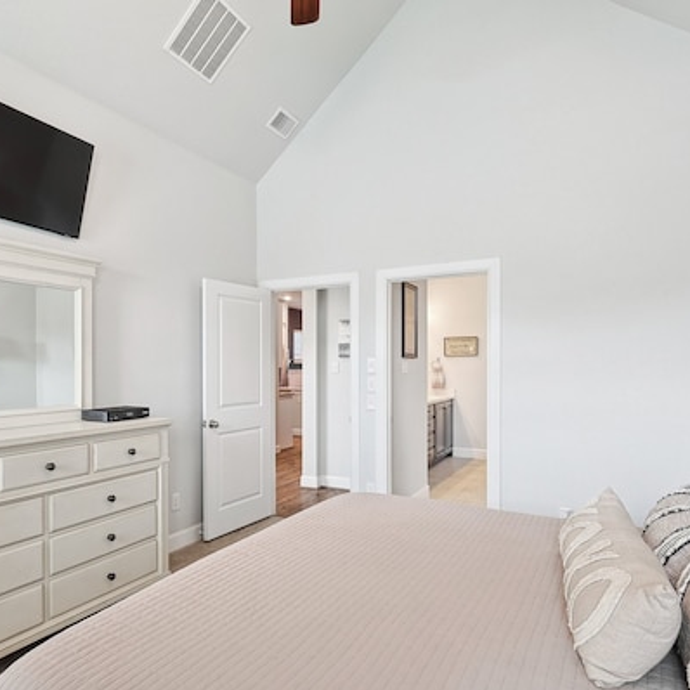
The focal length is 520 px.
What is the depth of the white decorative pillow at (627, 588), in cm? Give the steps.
Edge pixels: (568, 514), (650, 671)
Actual size ≈ 33.2 cm
Size in the image = sqrt((650 - 568)^2 + (671 - 514)^2) = 177 px
Depth = focal length * actual size / size in the image = 520 * 33.2 / 177 = 97.5 cm
